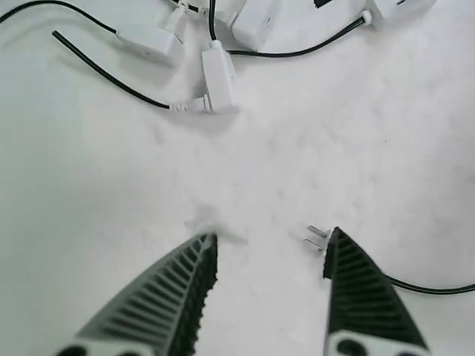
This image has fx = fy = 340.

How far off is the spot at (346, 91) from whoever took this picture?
0.261 m.

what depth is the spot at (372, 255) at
0.265 m.

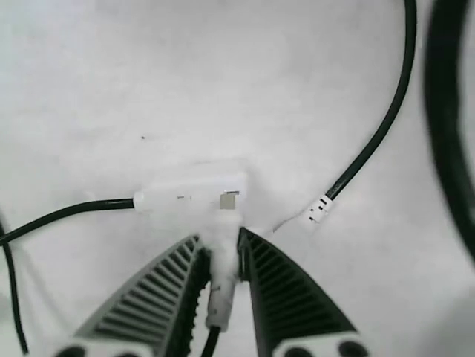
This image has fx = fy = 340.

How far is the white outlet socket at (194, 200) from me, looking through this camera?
0.175 m.

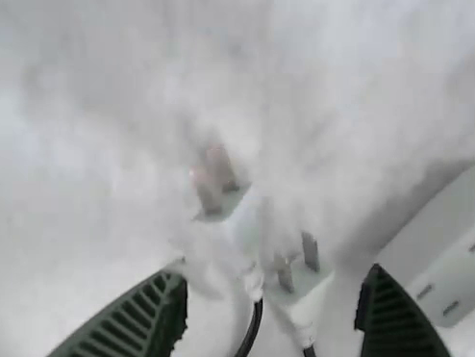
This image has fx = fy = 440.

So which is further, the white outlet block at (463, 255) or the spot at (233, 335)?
The spot at (233, 335).

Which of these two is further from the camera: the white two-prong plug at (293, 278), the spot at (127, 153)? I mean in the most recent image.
The white two-prong plug at (293, 278).

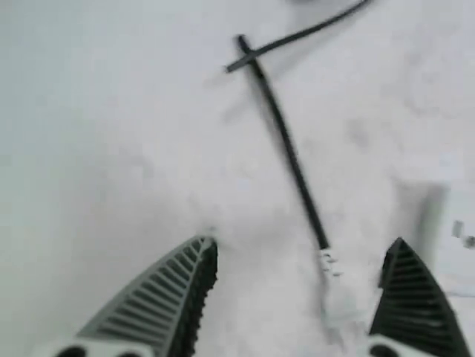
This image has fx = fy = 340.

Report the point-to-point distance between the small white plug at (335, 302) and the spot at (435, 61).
0.126 m.

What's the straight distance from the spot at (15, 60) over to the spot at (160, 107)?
0.102 m.

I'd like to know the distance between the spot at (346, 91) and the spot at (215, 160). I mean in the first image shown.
0.116 m.

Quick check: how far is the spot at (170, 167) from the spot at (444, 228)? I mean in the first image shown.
0.219 m.

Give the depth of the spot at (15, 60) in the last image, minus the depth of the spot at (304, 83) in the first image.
-0.054 m.

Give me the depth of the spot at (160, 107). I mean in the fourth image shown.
0.190 m.

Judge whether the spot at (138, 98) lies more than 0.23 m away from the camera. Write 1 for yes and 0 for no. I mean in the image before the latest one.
0

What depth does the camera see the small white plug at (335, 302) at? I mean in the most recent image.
0.172 m.

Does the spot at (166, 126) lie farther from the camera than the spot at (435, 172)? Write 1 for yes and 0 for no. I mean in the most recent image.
1

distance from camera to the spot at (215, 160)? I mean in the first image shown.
0.273 m.

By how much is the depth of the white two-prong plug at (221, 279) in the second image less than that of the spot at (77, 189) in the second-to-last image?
0.032 m.

